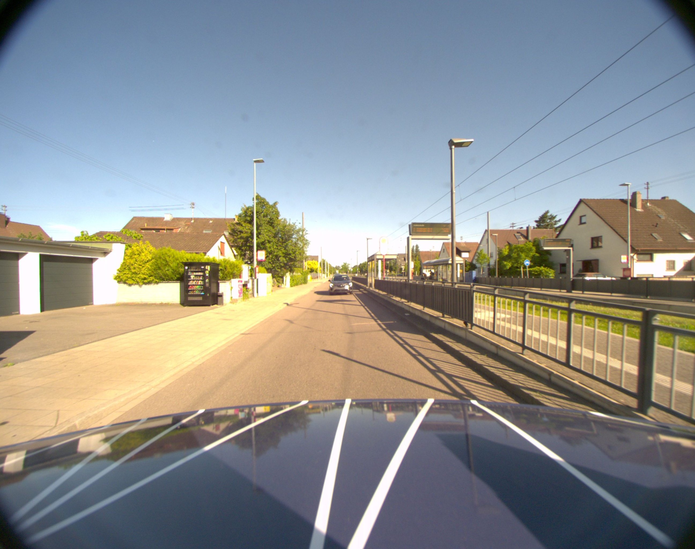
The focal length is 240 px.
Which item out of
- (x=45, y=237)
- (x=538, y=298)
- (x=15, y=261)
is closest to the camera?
(x=15, y=261)

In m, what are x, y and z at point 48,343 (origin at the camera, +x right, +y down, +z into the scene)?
(-6.90, 1.53, 5.61)

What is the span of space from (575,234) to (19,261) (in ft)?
144

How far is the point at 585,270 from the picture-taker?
28.2 m

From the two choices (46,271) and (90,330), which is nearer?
(90,330)

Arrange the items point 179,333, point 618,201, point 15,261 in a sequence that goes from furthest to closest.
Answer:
point 618,201 > point 15,261 > point 179,333

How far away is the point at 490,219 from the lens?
3713cm

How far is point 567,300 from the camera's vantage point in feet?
39.4

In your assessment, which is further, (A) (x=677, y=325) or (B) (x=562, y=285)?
(B) (x=562, y=285)

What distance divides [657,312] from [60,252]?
22.0 meters

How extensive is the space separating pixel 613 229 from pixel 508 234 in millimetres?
20548

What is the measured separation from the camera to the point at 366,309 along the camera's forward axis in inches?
460

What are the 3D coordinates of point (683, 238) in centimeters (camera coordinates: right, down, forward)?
(3397, -391, 2475)

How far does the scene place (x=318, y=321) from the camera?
9096 mm

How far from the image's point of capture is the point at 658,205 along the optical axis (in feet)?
93.0

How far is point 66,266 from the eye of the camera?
9838 mm

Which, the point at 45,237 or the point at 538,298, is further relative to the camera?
the point at 45,237

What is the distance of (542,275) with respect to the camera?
27767 millimetres

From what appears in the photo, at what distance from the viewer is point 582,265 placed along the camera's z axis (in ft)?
93.6

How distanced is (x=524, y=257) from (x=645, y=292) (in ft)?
52.7

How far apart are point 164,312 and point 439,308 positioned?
34.5ft

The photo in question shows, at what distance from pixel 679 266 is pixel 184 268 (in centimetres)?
4203

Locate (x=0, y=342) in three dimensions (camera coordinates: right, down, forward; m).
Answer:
(-8.00, 1.50, 5.60)
